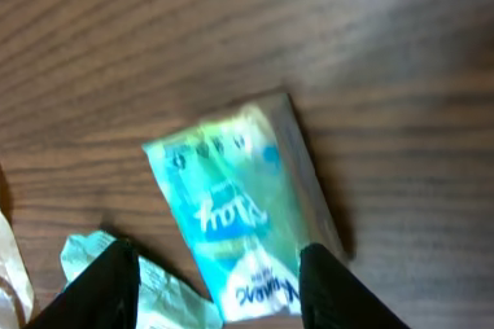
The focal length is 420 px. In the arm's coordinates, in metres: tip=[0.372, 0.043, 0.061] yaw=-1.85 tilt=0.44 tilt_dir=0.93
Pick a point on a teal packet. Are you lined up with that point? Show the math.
Teal packet: pixel (230, 165)
Going straight down, the gripper lands at: (287, 181)
Offset right in the image ≈ -0.019 m
Offset up in the image ≈ 0.004 m
Image right, in the arm's axes = (cos(yaw), sin(yaw)) = (cos(-1.85), sin(-1.85)) = (-0.276, -0.961)
Image up, in the arm's axes = (-sin(yaw), cos(yaw)) = (0.961, -0.276)
Move = offset right × image right + offset up × image up = -0.019 × (-0.276, -0.961) + 0.004 × (0.961, -0.276) = (0.009, 0.017) m
New position = tip + move = (0.372, 0.043) + (0.009, 0.017) = (0.381, 0.060) m
Distance to move = √(0.009² + 0.017²) = 0.019 m
Lined up (within 0.02 m)? 0.019 < 0.02, so yes
